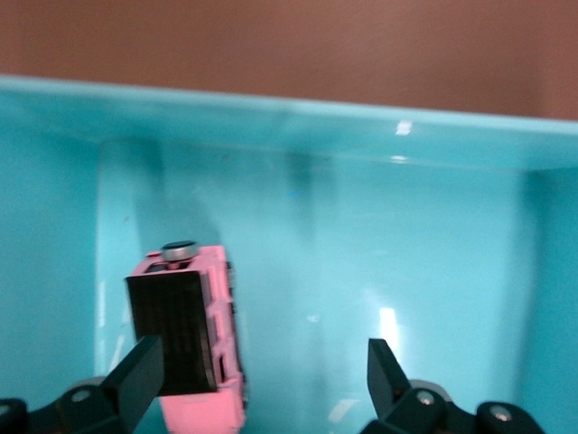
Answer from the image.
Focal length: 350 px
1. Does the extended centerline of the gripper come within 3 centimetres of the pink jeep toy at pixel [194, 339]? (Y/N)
N
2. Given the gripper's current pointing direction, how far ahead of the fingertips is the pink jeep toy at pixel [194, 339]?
about 1.9 centimetres
